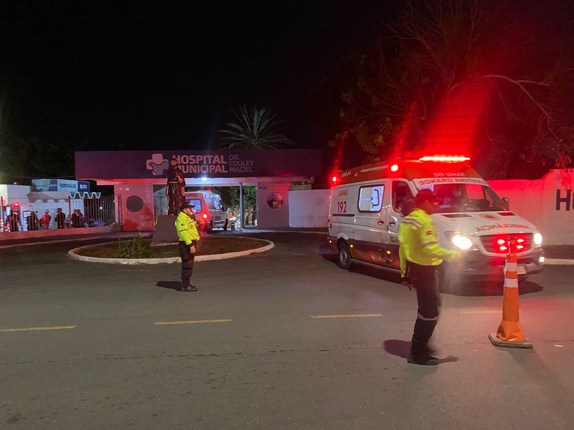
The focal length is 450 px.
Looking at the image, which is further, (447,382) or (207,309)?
(207,309)

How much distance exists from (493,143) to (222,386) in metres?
16.6

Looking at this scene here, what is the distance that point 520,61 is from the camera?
52.2ft

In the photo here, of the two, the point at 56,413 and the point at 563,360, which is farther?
the point at 563,360

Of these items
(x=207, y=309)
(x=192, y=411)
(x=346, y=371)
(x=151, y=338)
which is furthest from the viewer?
(x=207, y=309)

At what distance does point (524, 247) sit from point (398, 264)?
221 centimetres

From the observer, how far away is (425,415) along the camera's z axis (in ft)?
11.8

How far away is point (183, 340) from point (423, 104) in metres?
14.4

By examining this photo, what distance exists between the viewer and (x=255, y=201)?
34.3 m

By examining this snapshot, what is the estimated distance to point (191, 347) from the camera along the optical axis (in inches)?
214

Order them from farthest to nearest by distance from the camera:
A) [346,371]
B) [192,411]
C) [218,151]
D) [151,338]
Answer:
1. [218,151]
2. [151,338]
3. [346,371]
4. [192,411]

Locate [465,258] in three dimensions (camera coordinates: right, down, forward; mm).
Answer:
(2920, 703, 7403)

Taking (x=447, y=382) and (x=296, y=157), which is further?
(x=296, y=157)

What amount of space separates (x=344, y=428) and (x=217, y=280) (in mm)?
6931

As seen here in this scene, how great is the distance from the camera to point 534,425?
3.42m

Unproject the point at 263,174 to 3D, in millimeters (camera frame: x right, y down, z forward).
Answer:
(-1301, -2211, 24991)

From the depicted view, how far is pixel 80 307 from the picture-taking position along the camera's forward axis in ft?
25.4

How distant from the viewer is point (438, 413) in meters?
3.61

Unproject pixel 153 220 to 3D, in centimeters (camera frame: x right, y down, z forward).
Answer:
(-784, 33, 2662)

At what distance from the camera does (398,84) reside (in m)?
17.4

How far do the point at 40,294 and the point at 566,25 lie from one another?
18.3 m

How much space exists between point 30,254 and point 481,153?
57.8 ft

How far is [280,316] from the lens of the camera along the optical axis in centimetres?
684
